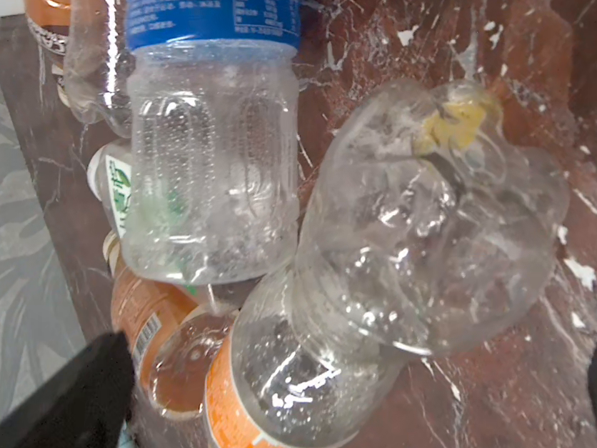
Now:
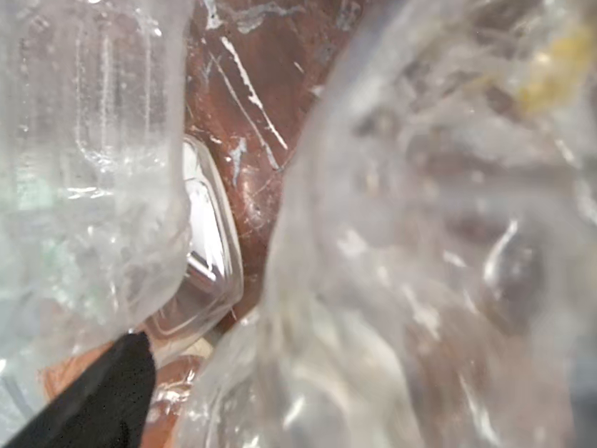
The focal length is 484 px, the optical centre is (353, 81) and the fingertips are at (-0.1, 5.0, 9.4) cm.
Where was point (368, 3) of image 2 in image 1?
[366, 86]
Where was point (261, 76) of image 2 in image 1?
[301, 119]
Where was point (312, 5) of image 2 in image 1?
[336, 83]
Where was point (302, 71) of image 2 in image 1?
[326, 119]
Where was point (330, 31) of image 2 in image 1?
[345, 98]
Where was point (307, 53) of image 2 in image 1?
[330, 109]
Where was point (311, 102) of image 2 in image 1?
[331, 138]
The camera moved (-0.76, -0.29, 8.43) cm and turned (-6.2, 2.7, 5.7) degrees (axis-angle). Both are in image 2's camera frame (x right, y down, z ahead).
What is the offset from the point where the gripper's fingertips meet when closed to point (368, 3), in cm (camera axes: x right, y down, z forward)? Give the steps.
Same point in image 1: (366, 86)
Lens distortion: small, but non-square pixels can throw off triangulation
Depth by eye ≈ 10.1 cm
Right of the camera = (x - centre x) × depth / focal length = (368 - 353) × 10.1 / 484 = 0.3 cm
Down from the camera = (y - centre y) × depth / focal length = (3 - 81) × 10.1 / 484 = -1.6 cm
Offset = (right, down, depth) - fingertips = (0.3, -1.6, 10.1) - (-0.1, 5.0, 9.4) = (0.4, -6.6, 0.7) cm
Between the fingers? no
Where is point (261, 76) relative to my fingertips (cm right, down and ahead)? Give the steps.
Same point in image 1: (301, 119)
Lens distortion: small
Corrected for the turn = (301, 119) rotated by (6.2, -2.7, -5.7) degrees = (279, 73)
Parallax in x = 279 - 261 = 18 px
Pixels from centre = 279 - 353 = -74 px
Depth = (focal length × move right - pixels from centre × move ahead) / parallax = (484 × (-0.76) - (-74) × 8.43) / 18 = (-367.84 - (-623.82)) / 18 = 255.98 / 18 = 14.2 cm
Right of the camera = (x - centre x) × depth / focal length = (261 - 353) × 14.2 / 484 = -2.7 cm
Down from the camera = (y - centre y) × depth / focal length = (76 - 81) × 14.2 / 484 = -0.1 cm
Offset = (right, down, depth) - fingertips = (-2.7, -0.1, 14.2) - (-0.1, 5.0, 9.4) = (-2.6, -5.1, 4.8) cm
Between the fingers? no
